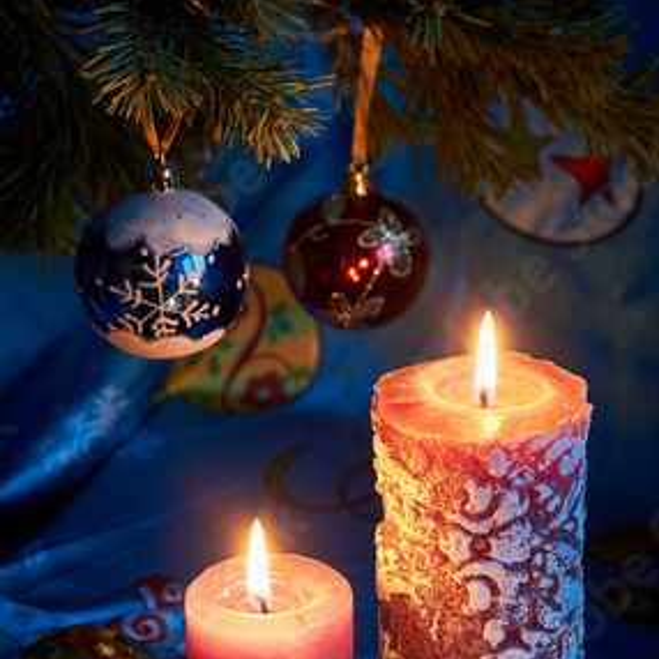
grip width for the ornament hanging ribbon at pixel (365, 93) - 0.5 cm.
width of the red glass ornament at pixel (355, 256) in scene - 5.1 cm.
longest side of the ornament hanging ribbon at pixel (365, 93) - 4.8 cm.
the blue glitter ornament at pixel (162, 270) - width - 6.2 cm.
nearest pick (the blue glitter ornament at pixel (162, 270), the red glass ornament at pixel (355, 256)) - The blue glitter ornament.
